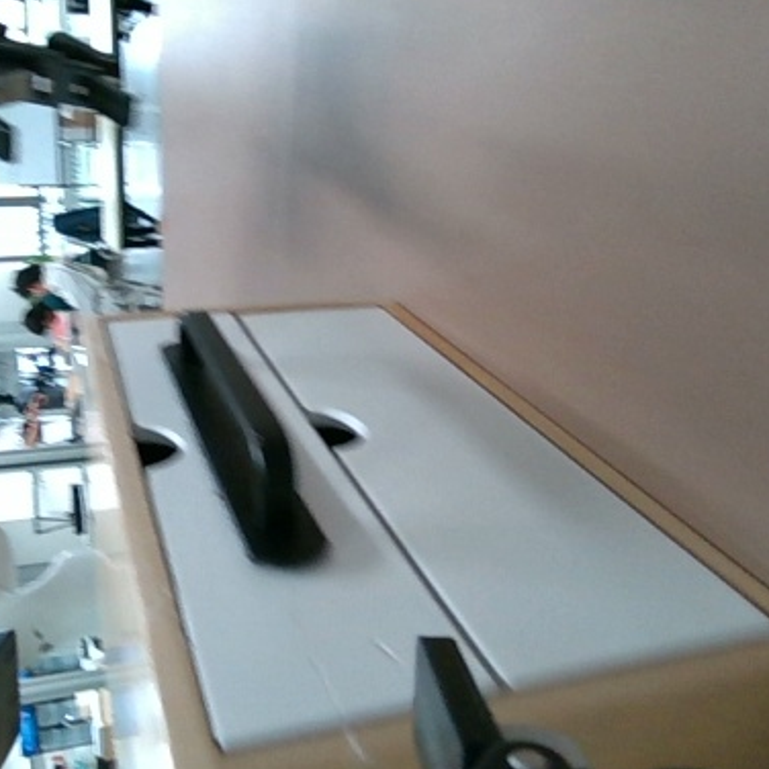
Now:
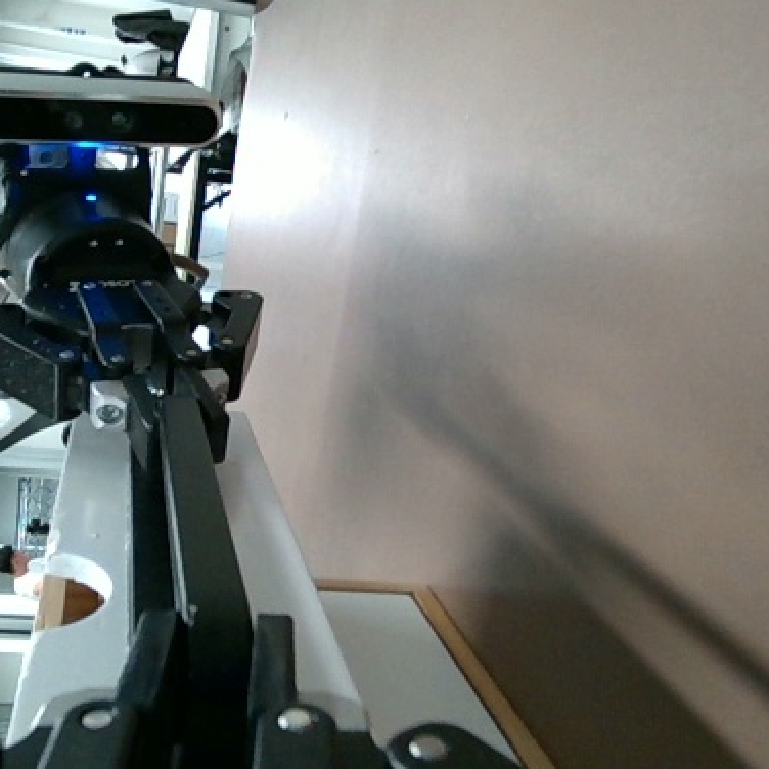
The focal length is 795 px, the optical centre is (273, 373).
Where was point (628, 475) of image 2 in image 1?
[546, 143]
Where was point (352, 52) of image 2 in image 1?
out of view
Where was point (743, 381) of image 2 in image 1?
[624, 39]
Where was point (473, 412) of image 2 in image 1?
[420, 140]
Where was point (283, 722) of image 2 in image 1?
on the gripper
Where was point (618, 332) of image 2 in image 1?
[532, 31]
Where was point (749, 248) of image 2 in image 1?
out of view
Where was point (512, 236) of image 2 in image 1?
out of view
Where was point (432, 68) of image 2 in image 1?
out of view
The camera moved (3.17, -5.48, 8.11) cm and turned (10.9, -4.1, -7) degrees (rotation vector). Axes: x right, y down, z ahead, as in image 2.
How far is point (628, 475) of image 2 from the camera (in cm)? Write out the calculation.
Match in image 1: (546, 143)
Lens distortion: small
Without the rotation = (546, 143) rotated by (-10.9, 4.1, 7) degrees = (618, 334)
Shift in y = 334 - 475 = -141 px
Pixels from centre = 334 - 373 = -39 px
Depth = (focal length * move down - pixels from centre * move ahead) / shift = (795 * (-5.48) - (-39) * 8.11) / (-141) = (-4356.6 - (-316.29)) / (-141) = -4040.31 / (-141) = 28.7 cm
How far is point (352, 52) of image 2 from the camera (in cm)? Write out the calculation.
Match in image 1: out of view, so can't triangulate
Depth by eye: about 69.6 cm
